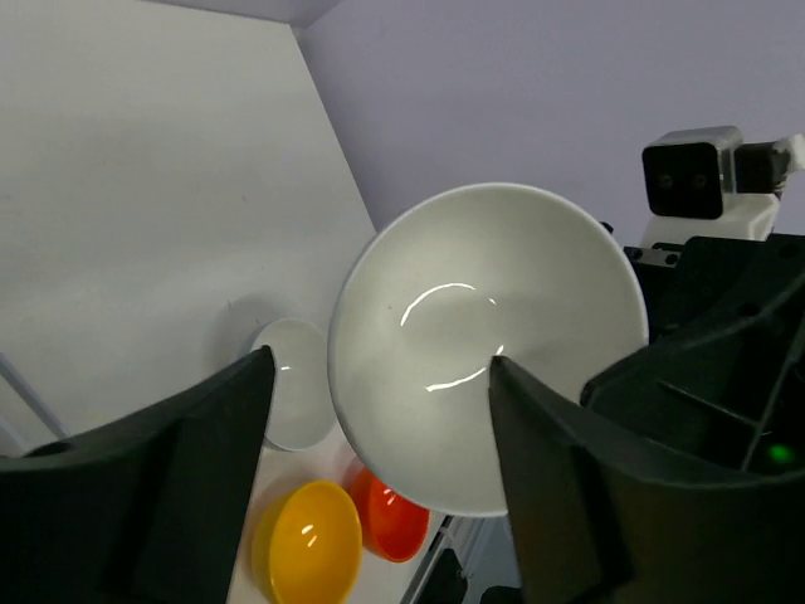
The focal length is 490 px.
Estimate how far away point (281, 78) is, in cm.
61.0
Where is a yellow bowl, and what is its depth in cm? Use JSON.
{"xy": [306, 546], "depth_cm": 45.6}
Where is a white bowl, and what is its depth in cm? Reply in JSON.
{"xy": [484, 271], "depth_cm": 19.9}
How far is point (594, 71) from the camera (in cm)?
55.8
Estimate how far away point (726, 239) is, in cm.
23.0
